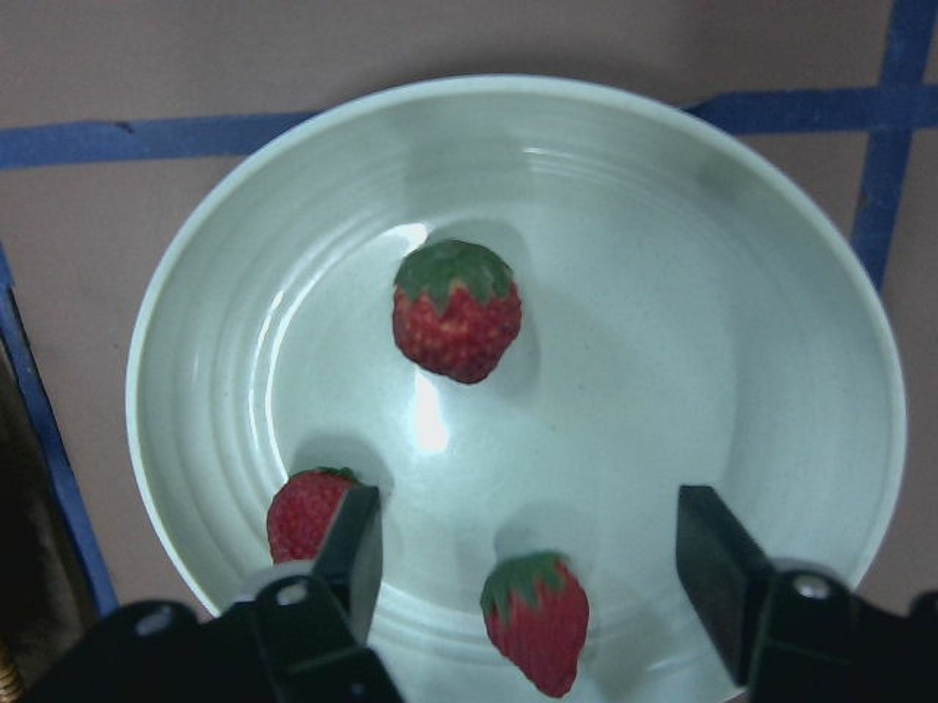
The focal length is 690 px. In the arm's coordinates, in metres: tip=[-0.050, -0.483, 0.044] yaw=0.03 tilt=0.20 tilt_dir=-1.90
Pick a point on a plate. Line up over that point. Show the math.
Plate: pixel (705, 340)
Where the gripper would land: (533, 436)
Gap right in the picture ≈ 0.044 m
Gap up in the picture ≈ 0.030 m
Picture right, in the arm's axes = (cos(yaw), sin(yaw)) = (cos(0.03), sin(0.03)) = (1.000, 0.030)
Picture up, in the arm's axes = (-sin(yaw), cos(yaw)) = (-0.030, 1.000)
Move = gap right × picture right + gap up × picture up = 0.044 × (1.000, 0.030) + 0.030 × (-0.030, 1.000) = (0.043, 0.031) m
Goal = tip + move = (-0.050, -0.483) + (0.043, 0.031) = (-0.007, -0.452) m
Distance to move = √(0.043² + 0.031²) = 0.053 m
Already lined up (within 0.02 m)? 0.053 ≥ 0.02, so no
